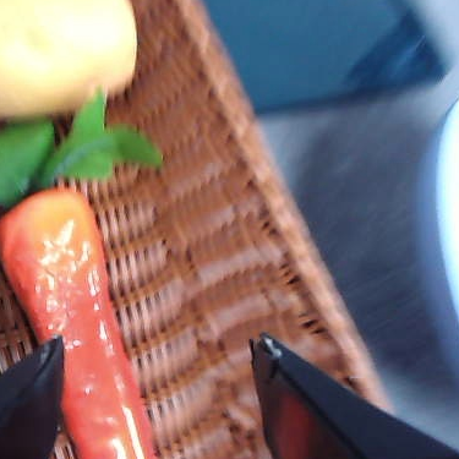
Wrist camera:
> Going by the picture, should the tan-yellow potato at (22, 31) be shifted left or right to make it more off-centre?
Left
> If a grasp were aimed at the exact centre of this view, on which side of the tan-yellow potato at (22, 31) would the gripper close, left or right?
Right
